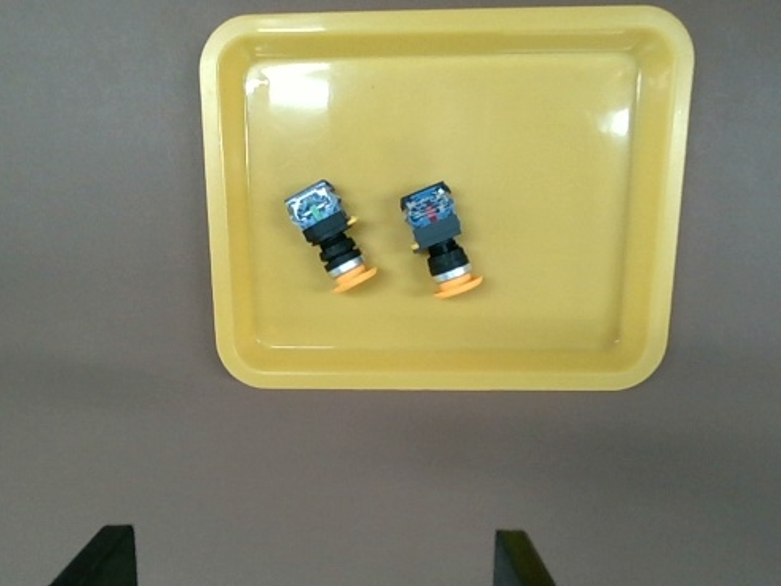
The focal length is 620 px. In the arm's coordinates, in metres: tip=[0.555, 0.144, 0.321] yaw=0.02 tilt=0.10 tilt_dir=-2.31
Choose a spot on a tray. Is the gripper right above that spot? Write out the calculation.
Tray: pixel (548, 145)
Spot straight below the gripper: (370, 320)
Gap right in the image: about 0.130 m
Gap up in the image: about 0.130 m
Image right, in the arm's axes = (cos(yaw), sin(yaw)) = (cos(0.02), sin(0.02)) = (1.000, 0.020)
Image up, in the arm's axes = (-sin(yaw), cos(yaw)) = (-0.020, 1.000)
Move = gap right * image right + gap up * image up = 0.130 * (1.000, 0.020) + 0.130 * (-0.020, 1.000) = (0.127, 0.133) m
New position = tip + move = (0.555, 0.144) + (0.127, 0.133) = (0.682, 0.277) m
Length of the move = sqrt(0.127^2 + 0.133^2) = 0.184 m
Lined up (within 0.02 m)? 0.184 >= 0.02, so no
